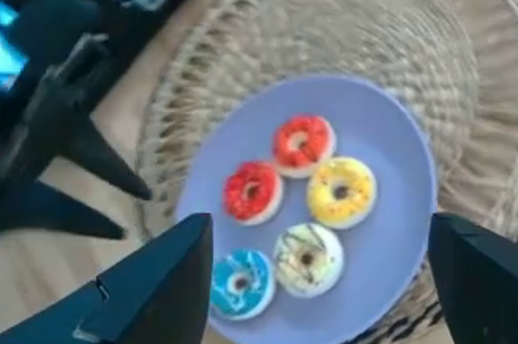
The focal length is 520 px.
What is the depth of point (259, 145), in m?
0.410
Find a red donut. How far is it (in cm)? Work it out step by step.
Pixel: (251, 190)
Edge pixels: (232, 217), (275, 169)
Size in pixels = sqrt((275 - 232)**2 + (217 - 169)**2) = 64 px
Physical size ~ 4.8 cm
Distance = focal length * physical size / size in pixels = 520 * 4.8 / 64 = 39.0 cm
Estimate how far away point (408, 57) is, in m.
0.387
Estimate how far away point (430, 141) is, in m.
0.353
